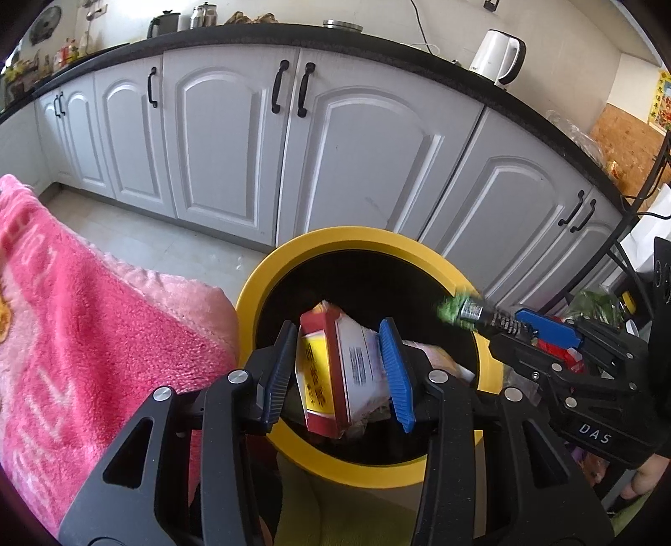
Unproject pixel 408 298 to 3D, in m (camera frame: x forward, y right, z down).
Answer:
(0.336, 0.098, 0.043)

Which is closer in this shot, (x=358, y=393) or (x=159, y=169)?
(x=358, y=393)

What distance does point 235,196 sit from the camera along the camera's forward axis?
0.694 meters

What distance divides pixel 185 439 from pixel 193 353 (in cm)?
7.3

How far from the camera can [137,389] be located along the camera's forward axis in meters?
0.099

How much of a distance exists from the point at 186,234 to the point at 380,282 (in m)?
0.867

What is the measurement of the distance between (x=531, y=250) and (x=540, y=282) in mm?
175

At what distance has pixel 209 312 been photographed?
0.151 m

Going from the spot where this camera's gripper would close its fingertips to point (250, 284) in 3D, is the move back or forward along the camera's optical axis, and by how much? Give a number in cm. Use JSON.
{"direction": "forward", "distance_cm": 9.4}

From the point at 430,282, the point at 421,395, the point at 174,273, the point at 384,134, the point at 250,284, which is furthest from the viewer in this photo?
the point at 174,273

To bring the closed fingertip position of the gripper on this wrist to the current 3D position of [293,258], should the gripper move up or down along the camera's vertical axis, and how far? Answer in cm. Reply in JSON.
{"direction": "up", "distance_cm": 4.4}

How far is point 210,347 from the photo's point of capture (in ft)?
0.439

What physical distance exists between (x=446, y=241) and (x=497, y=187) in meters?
0.209

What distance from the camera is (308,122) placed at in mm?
503

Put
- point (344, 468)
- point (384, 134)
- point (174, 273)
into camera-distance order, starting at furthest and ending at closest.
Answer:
point (174, 273) > point (384, 134) > point (344, 468)

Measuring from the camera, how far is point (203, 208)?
752 millimetres

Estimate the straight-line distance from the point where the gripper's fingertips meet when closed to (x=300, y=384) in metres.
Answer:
0.034

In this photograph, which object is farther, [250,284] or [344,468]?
[250,284]

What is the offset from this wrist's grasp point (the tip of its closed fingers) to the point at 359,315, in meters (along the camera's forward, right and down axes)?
(0.245, 0.035, 0.036)

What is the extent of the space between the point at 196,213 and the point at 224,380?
2.793ft

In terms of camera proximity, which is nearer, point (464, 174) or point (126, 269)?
point (126, 269)

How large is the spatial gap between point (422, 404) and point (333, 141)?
22.04 inches

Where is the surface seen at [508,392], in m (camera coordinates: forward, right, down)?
(0.065, 0.058, 0.042)

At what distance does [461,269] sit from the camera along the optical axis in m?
0.712

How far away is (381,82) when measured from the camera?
16.06 inches

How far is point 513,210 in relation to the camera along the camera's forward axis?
20.95 inches

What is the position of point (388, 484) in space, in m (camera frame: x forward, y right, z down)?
(0.133, 0.038, 0.156)
